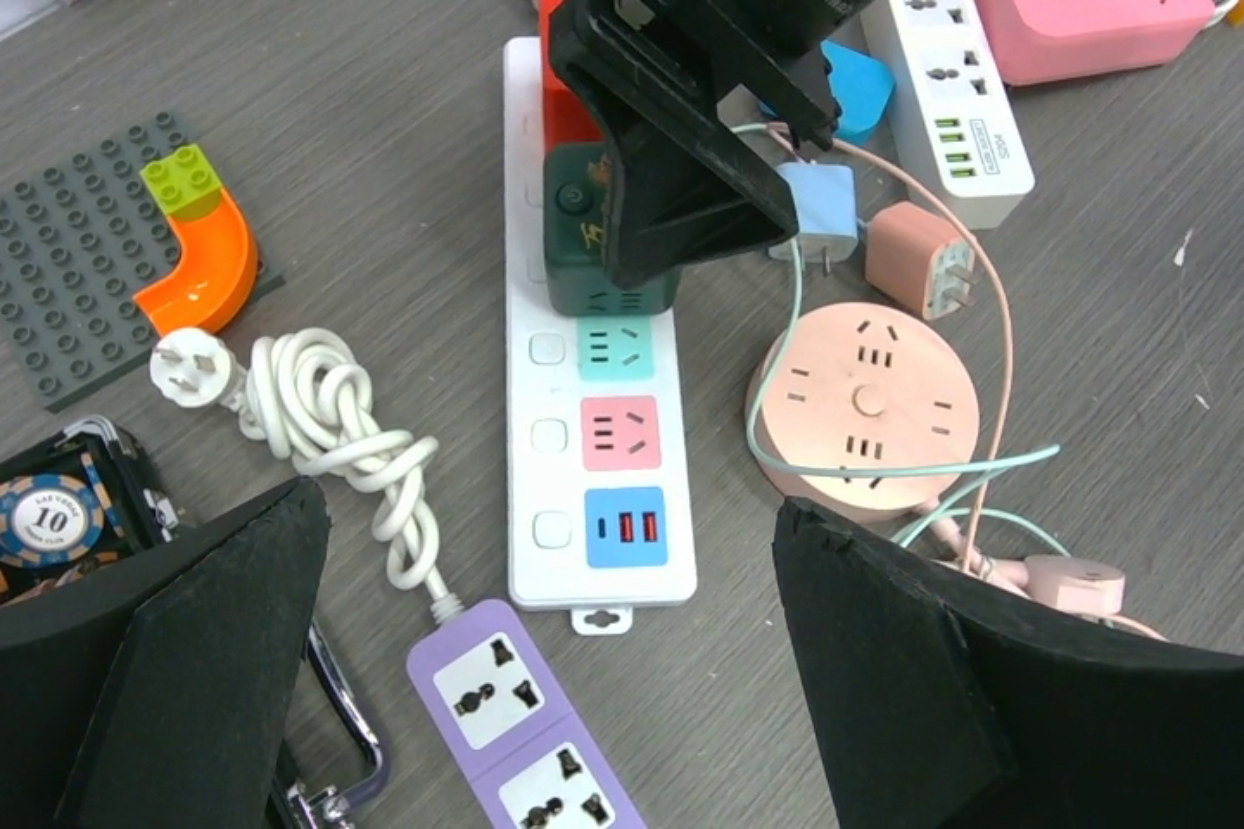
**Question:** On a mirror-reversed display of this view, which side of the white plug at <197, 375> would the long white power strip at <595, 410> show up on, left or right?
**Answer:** Left

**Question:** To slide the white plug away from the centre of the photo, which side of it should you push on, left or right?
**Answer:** Right

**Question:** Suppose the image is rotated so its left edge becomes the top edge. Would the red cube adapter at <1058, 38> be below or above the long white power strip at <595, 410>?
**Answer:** Below

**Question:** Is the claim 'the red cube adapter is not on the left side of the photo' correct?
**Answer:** Yes

